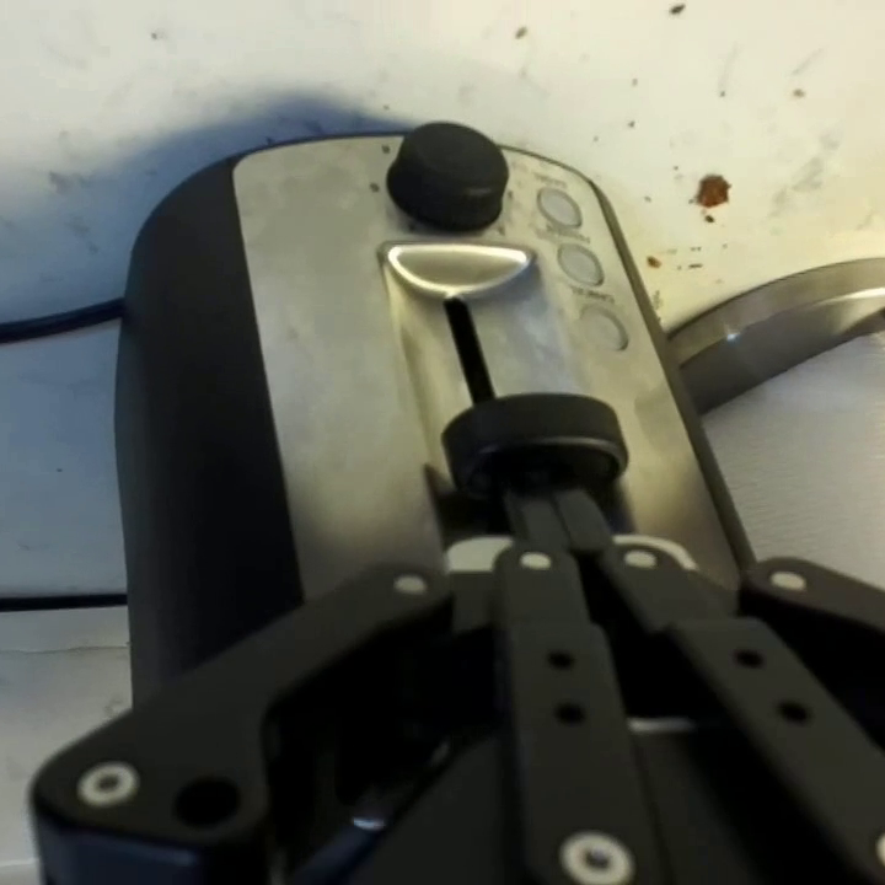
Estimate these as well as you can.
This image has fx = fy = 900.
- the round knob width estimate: 1 inch
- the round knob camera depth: 8 inches
